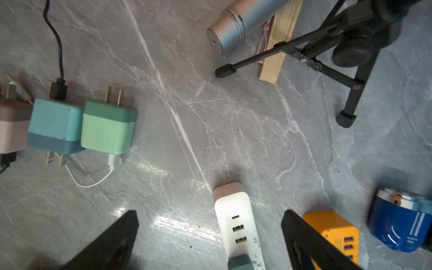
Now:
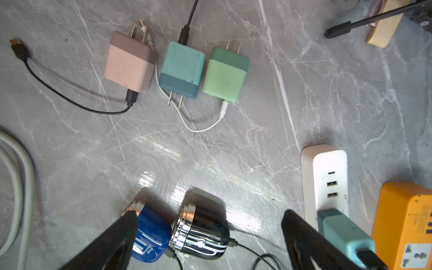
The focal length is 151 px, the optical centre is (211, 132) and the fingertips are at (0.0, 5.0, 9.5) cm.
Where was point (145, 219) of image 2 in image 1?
out of view
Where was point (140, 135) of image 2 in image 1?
[28, 195]
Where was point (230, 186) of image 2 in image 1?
[141, 238]
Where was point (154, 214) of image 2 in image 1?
out of view
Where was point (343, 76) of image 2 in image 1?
[242, 112]
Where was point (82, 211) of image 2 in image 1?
out of view
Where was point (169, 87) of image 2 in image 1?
[39, 147]
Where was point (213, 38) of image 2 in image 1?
[99, 86]
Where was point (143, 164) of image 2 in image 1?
[36, 226]
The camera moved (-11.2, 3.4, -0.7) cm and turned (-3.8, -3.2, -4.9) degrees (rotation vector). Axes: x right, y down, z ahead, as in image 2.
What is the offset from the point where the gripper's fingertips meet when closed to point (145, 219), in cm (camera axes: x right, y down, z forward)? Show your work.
Same point in image 1: out of view, so can't triangulate
Estimated depth: about 18.5 cm
Right of the camera: about -8.0 cm
Down from the camera: about 9.9 cm
Offset = (right, down, depth) - fingertips = (-8.0, 9.9, 18.5) - (0.0, 5.0, 9.5) = (-8.0, 4.9, 9.0) cm
Between the fingers? no
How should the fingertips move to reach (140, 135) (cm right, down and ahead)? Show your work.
Same point in image 1: (28, 195)
Lens distortion: small
Without the rotation = (28, 195) rotated by (3.8, 3.2, 4.9) degrees = (47, 166)
Disparity in x = 47 - 140 = -93 px
Pixels from centre = 47 - 211 = -164 px
Depth = (focal length * move right - pixels from centre * move ahead) / disparity = (151 * (-11.2) - (-164) * (-0.7)) / (-93) = (-1691.2 - 114.8) / (-93) = -1806 / (-93) = 19.4 cm
Right of the camera = (x - centre x) * depth / focal length = (140 - 211) * 19.4 / 151 = -9.1 cm
Down from the camera = (y - centre y) * depth / focal length = (135 - 132) * 19.4 / 151 = 0.4 cm
Offset = (right, down, depth) - fingertips = (-9.1, 0.4, 19.4) - (0.0, 5.0, 9.5) = (-9.1, -4.6, 9.9) cm
Between the fingers? no
